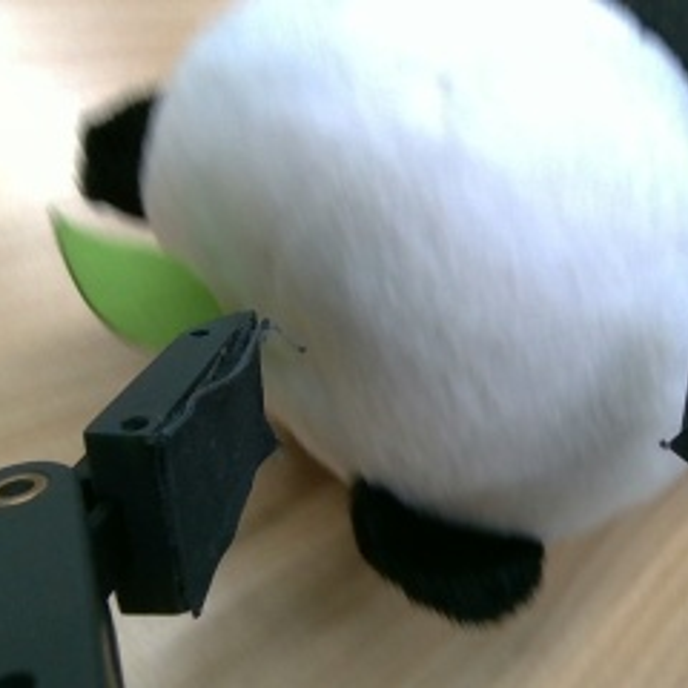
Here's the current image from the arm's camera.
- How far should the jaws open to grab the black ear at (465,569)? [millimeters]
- 17 mm
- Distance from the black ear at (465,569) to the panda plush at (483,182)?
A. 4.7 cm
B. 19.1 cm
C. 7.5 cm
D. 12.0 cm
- C
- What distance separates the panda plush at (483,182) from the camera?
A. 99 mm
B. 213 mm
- A
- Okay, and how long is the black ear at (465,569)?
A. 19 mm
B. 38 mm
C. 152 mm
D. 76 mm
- B
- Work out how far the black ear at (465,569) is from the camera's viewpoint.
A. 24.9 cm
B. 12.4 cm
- B
